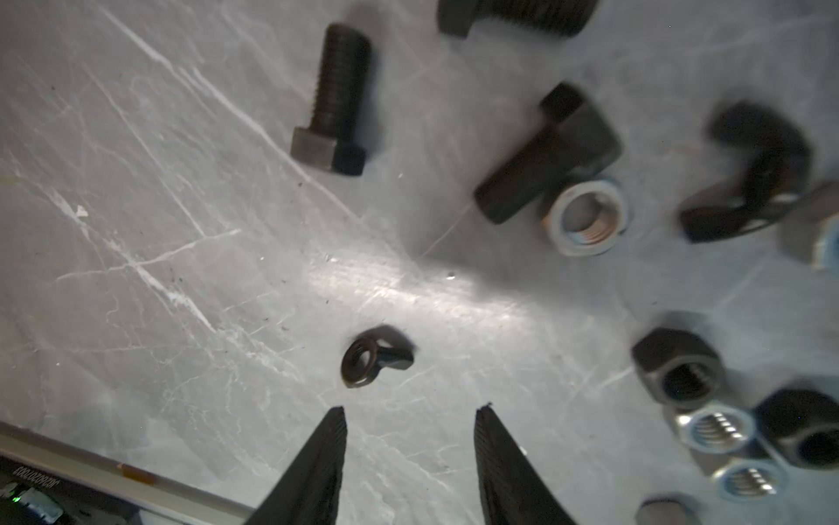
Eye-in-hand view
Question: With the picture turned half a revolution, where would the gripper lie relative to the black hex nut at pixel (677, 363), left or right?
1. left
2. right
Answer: 2. right

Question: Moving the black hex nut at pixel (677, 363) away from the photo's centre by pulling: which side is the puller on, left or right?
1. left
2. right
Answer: 2. right

